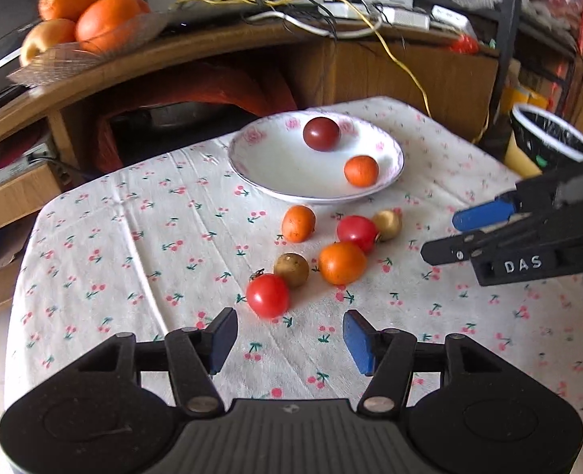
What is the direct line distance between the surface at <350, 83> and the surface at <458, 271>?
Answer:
around 34 centimeters
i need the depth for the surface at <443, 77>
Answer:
around 46 centimeters
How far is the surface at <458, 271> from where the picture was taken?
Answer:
around 22 centimeters
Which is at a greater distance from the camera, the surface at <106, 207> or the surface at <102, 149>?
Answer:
the surface at <102, 149>
